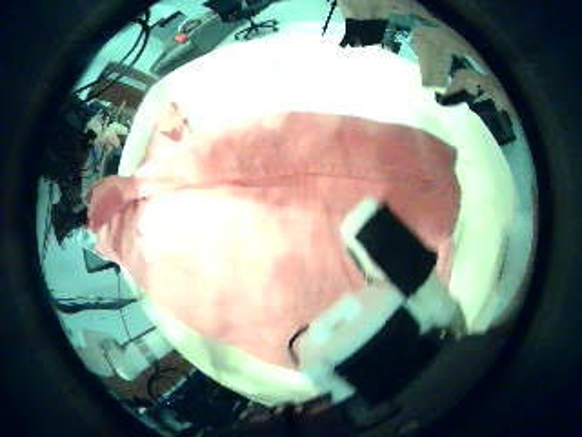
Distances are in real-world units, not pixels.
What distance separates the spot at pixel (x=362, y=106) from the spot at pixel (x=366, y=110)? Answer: Approx. 0.2 inches.
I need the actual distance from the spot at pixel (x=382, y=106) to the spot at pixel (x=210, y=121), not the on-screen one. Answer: Approx. 7.0 inches.
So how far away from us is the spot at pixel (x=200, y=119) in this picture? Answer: Approx. 5.2 inches.
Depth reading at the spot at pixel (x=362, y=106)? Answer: Approx. 3.4 inches.
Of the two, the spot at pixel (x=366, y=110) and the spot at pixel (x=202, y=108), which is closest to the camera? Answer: The spot at pixel (x=366, y=110).
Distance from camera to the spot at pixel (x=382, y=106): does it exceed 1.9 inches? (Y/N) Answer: Y.
